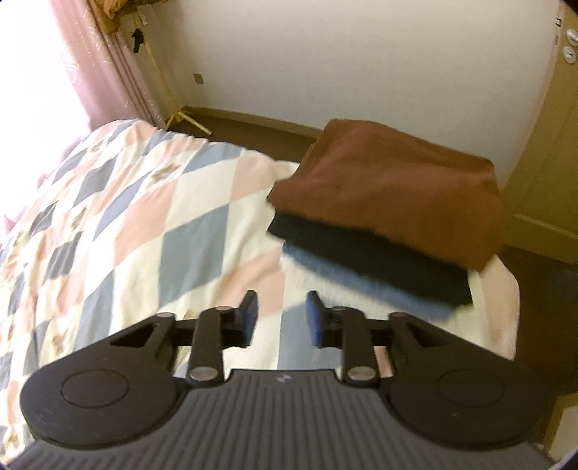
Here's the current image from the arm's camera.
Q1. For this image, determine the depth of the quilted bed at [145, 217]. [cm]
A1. 48.8cm

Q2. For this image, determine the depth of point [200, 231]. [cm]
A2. 47.4cm

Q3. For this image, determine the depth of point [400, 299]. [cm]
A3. 28.4cm

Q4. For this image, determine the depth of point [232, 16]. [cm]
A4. 109.3cm

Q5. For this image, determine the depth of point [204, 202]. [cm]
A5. 49.9cm

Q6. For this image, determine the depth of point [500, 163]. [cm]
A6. 101.4cm

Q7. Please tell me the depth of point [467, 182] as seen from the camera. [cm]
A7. 24.4cm

